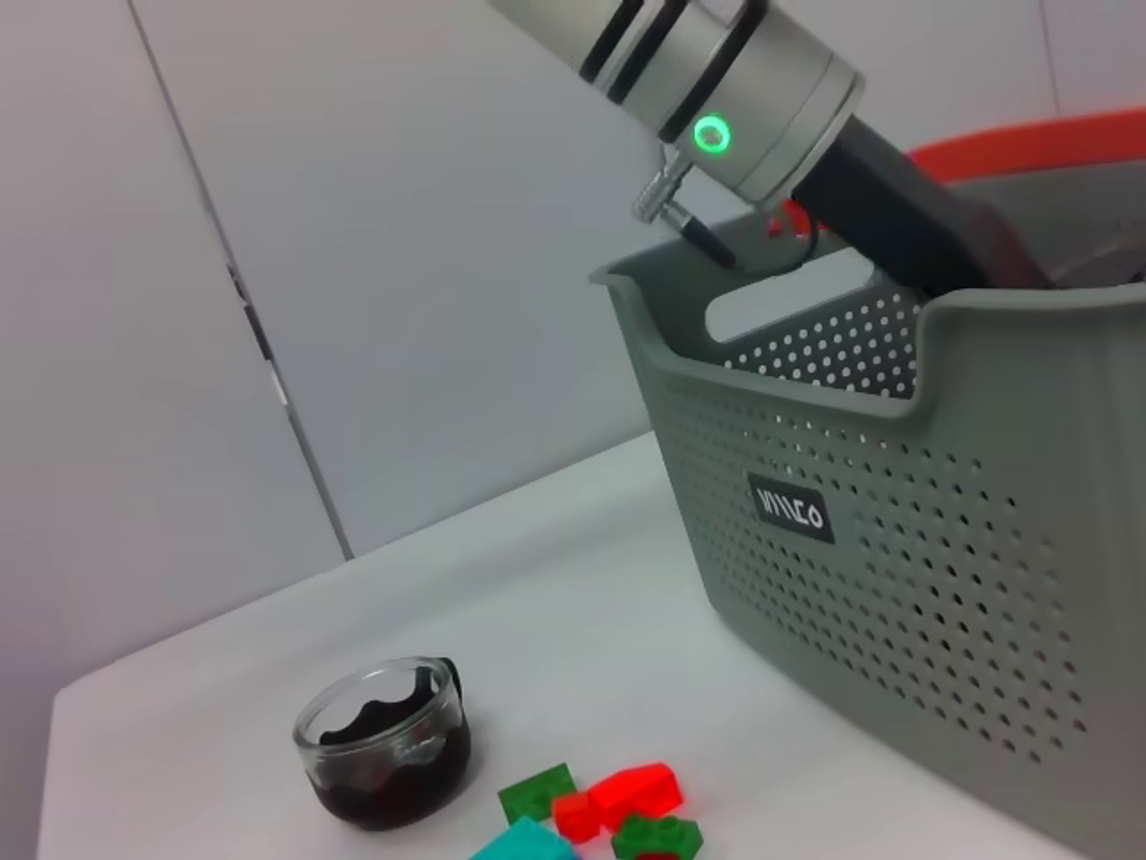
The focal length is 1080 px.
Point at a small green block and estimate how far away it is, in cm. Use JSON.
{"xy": [530, 798], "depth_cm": 47.8}
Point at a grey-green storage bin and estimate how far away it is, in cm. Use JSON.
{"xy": [957, 604], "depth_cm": 35.9}
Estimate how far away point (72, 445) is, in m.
0.819
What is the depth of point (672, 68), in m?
0.399
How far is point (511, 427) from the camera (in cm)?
93.9
